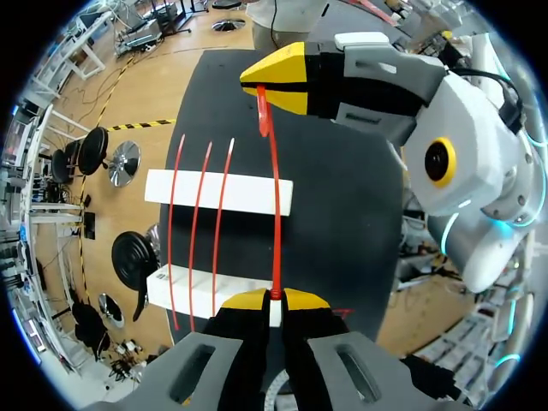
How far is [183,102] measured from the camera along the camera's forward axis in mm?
386

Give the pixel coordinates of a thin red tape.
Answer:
(277, 224)

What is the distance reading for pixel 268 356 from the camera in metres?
0.417

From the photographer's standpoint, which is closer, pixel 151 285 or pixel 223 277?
pixel 151 285

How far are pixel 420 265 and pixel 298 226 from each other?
1.201 m

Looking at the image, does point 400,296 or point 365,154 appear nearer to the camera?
point 365,154

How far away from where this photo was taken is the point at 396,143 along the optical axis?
0.113 m

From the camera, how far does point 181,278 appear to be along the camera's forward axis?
0.319 meters

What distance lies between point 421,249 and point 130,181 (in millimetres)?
2421

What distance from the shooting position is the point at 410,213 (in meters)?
1.042

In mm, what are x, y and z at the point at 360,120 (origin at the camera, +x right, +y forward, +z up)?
(59, 108, 65)

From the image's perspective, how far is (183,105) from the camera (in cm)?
38.6

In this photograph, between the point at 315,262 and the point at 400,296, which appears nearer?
the point at 315,262

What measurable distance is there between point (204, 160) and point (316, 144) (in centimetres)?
28.3

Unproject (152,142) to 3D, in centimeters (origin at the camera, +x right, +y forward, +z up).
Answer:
(-96.2, 107.9, 53.1)

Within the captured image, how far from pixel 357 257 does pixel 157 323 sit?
5.165 ft

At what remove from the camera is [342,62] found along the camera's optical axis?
70 millimetres

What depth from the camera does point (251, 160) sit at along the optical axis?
41.6 centimetres
